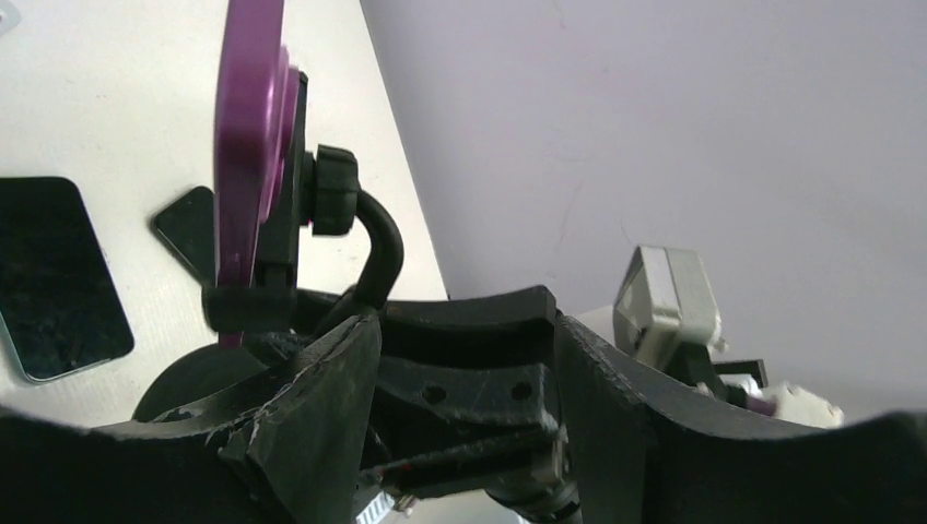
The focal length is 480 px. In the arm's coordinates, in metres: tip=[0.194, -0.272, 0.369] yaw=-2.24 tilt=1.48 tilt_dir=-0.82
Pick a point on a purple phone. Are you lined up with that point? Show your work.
Purple phone: at (247, 142)
Spot straight below the gripper: (3, 427)
Error right in the picture ≈ -0.081 m, after correcting for the viewing angle (in raw pixels, the point is right of the landing spot)
Error up in the picture ≈ 0.012 m
Picture right, in the arm's axes = (cos(yaw), sin(yaw)) = (cos(-2.24), sin(-2.24)) = (-0.620, -0.784)
Picture up, in the arm's axes = (-sin(yaw), cos(yaw)) = (0.784, -0.620)
Move = error right * picture right + error up * picture up = -0.081 * (-0.620, -0.784) + 0.012 * (0.784, -0.620) = (0.060, 0.056) m
Target = tip + move = (0.194, -0.272) + (0.060, 0.056) = (0.254, -0.216) m
Distance to move = sqrt(0.060^2 + 0.056^2) = 0.082 m
Lined up (within 0.02 m)? 0.082 >= 0.02, so no
